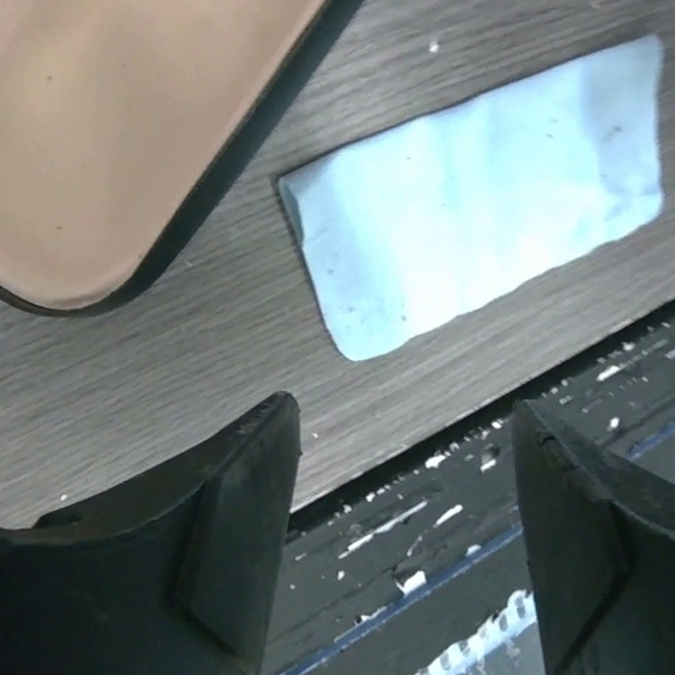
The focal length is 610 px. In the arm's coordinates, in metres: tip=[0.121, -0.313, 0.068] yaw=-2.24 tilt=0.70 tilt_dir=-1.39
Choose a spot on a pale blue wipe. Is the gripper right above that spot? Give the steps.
Pale blue wipe: at (477, 196)
Spot straight below the gripper: (321, 343)
Gap right in the picture ~ 0.055 m
Gap up in the picture ~ 0.043 m
Picture right, in the arm's axes = (cos(yaw), sin(yaw)) = (cos(-2.24), sin(-2.24)) = (-0.620, -0.784)
Picture up, in the arm's axes = (-sin(yaw), cos(yaw)) = (0.784, -0.620)
Move = gap right * picture right + gap up * picture up = 0.055 * (-0.620, -0.784) + 0.043 * (0.784, -0.620) = (0.000, -0.070) m
Target = tip + move = (0.121, -0.313) + (0.000, -0.070) = (0.121, -0.383) m
Length of the move = sqrt(0.000**2 + (-0.070)**2) = 0.070 m
Lined up (within 0.02 m)? 0.070 >= 0.02, so no
